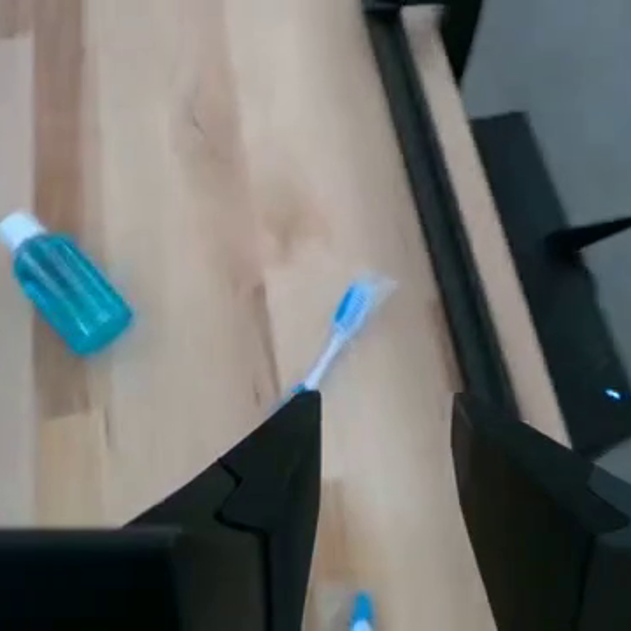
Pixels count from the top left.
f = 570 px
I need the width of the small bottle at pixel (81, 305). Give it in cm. 3.7 centimeters
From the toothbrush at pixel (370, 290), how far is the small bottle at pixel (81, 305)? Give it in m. 0.156 meters
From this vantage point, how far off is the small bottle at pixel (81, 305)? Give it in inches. 11.9 inches
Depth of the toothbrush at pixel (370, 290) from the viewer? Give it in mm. 320 millimeters
